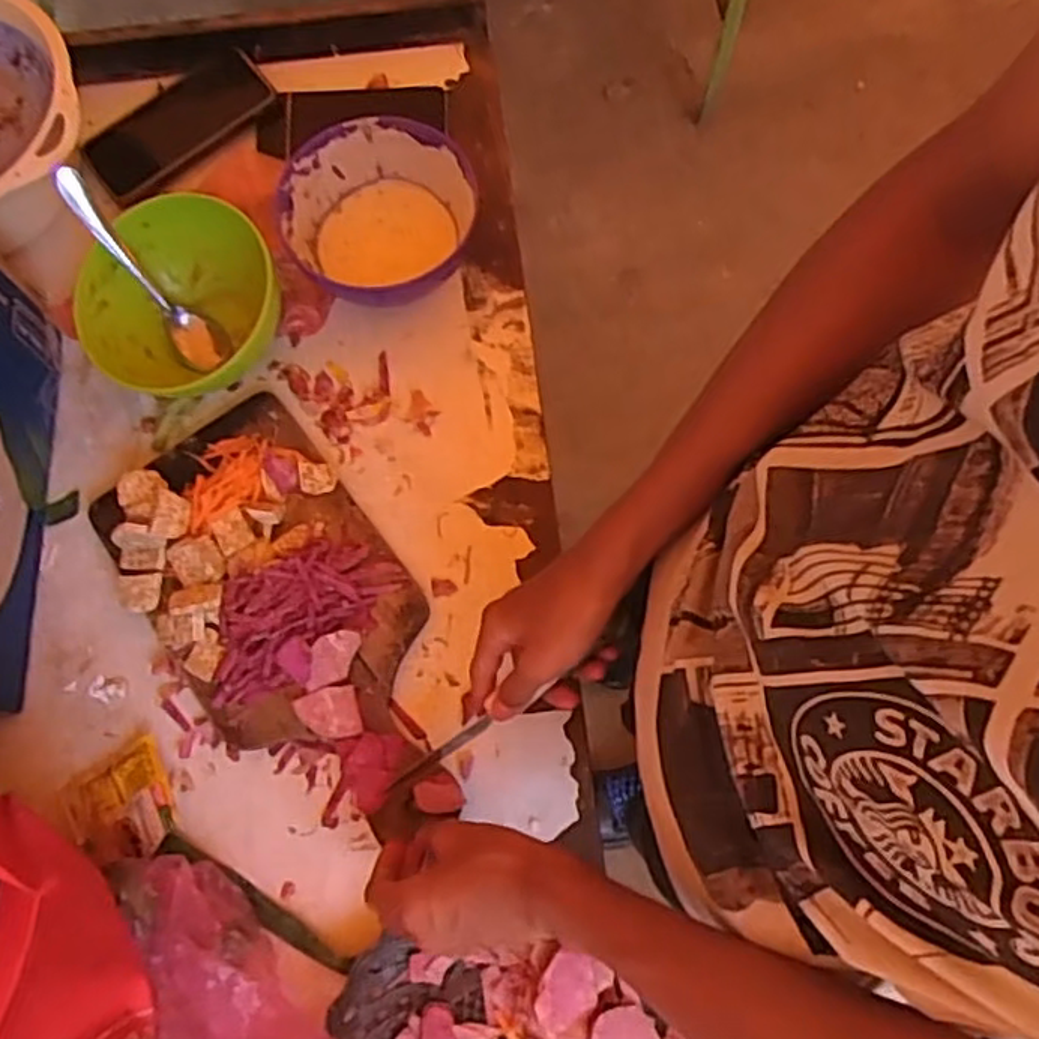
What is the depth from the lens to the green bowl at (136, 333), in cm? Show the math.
Edge pixels: (74, 294), (280, 294)
True size parallel to the image plane ≈ 15.4 cm
Size in pixels = 280 - 74 = 206 px
Focal length ≈ 890 px
Depth = focal length · true size / size in pixels = 890 · 15.4 / 206 = 66.5 cm
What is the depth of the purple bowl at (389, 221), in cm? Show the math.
Edge pixels: (277, 210), (477, 210)
True size parallel to the image plane ≈ 15.8 cm
Size in pixels = 477 - 277 = 200 px
Depth = focal length · true size / size in pixels = 890 · 15.8 / 200 = 70.3 cm
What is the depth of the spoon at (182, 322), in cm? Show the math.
Edge pixels: (54, 178), (220, 366)
True size parallel to the image plane ≈ 19.2 cm
Size in pixels = √((220 - 54)² + (366 - 178)²) = 251 px
Depth = focal length · true size / size in pixels = 890 · 19.2 / 251 = 68.1 cm
